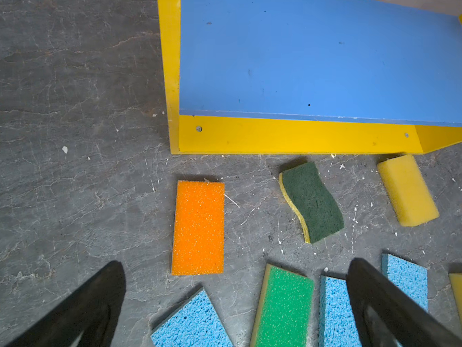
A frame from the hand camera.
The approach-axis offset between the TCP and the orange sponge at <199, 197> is 201 millimeters.
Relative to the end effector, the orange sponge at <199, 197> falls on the left.
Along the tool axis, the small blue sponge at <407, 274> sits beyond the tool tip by 181 millimeters.
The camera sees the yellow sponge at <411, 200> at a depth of 406 millimeters.
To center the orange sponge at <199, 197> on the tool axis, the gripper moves 53 millimeters to the left and 124 millimeters down.
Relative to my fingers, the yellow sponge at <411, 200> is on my right.
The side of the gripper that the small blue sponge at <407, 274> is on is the right.
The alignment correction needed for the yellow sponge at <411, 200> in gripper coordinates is 310 millimeters to the right and 177 millimeters down.
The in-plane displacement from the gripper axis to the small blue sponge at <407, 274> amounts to 276 millimeters to the right and 256 millimeters down.
